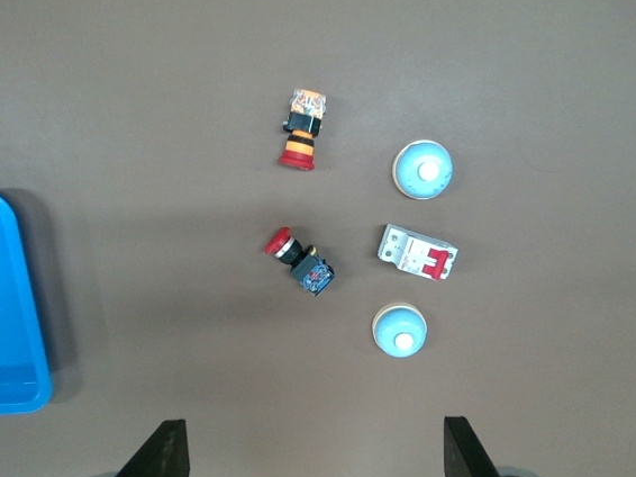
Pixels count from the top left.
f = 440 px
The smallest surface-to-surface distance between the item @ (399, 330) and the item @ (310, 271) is 7 cm.
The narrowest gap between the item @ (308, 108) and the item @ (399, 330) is 18 cm.
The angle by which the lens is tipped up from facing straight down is 11°.
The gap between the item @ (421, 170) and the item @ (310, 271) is 11 cm.
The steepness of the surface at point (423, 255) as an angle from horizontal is 6°.
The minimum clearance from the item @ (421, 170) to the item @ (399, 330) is 12 cm.
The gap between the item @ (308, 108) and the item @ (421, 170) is 8 cm.
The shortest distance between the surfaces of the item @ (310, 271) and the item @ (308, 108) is 6 cm.
